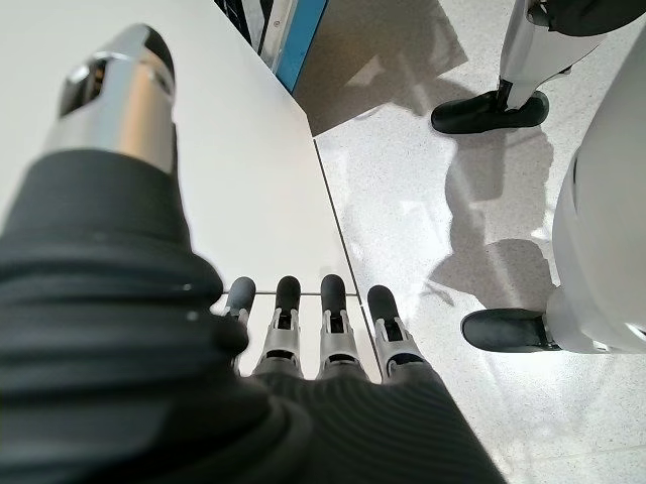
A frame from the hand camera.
camera depth of the point at x=550, y=168: 19 inches
camera-to-point at x=544, y=287 distance: 18 inches
the point at x=254, y=269 depth from viewpoint: 11 inches
farther one between the point at x=55, y=41 and the point at x=424, y=109: The point at x=424, y=109
range to the point at x=537, y=142: 20 inches
lens-to-point at x=399, y=113 distance: 24 inches
Euclidean distance the point at x=544, y=287 to the point at x=399, y=113: 15 inches
